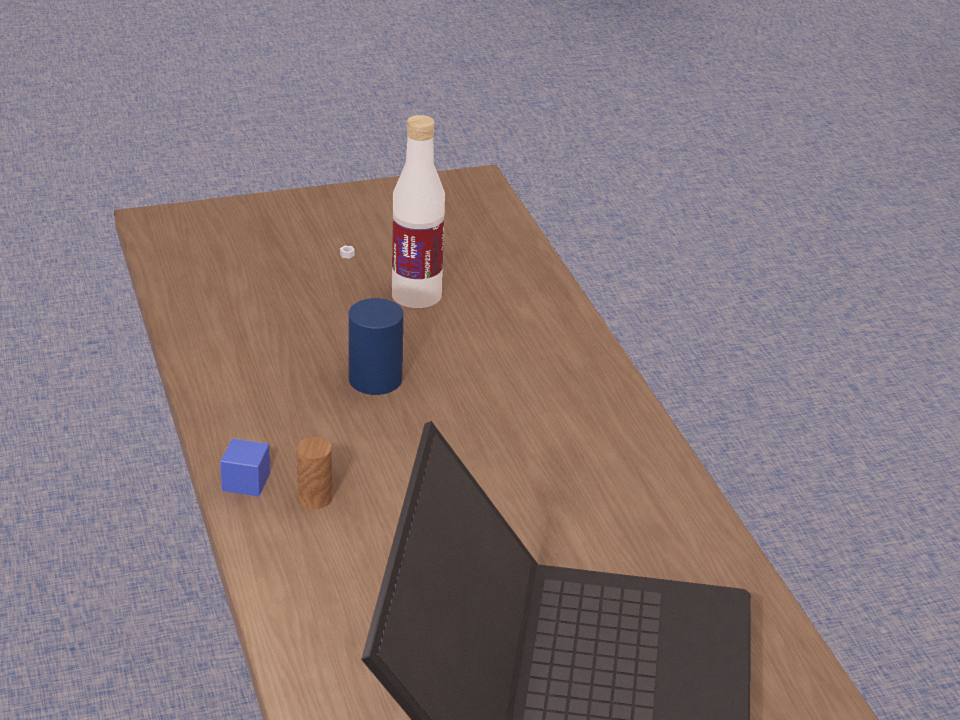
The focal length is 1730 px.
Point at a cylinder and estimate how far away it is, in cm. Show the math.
Pixel: (375, 346)
Endpoints: (376, 298), (376, 394)
Size in the image = 394 - 298 = 96 px
Real size ≈ 10.5 cm
Distance = focal length · real size / size in the image = 1730 · 10.5 / 96 = 189.2 cm
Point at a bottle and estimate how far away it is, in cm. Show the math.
Pixel: (418, 221)
Endpoints: (393, 211), (443, 212)
Size in the image = √((443 - 393)² + (212 - 211)²) = 50 px
Real size ≈ 5.8 cm
Distance = focal length · real size / size in the image = 1730 · 5.8 / 50 = 200.7 cm
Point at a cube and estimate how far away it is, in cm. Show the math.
Pixel: (245, 467)
Endpoints: (241, 493), (248, 441)
Size in the image = √((248 - 241)² + (493 - 441)²) = 52 px
Real size ≈ 5.4 cm
Distance = focal length · real size / size in the image = 1730 · 5.4 / 52 = 179.7 cm
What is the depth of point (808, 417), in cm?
312.4
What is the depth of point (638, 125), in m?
4.056
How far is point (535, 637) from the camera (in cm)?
158.4
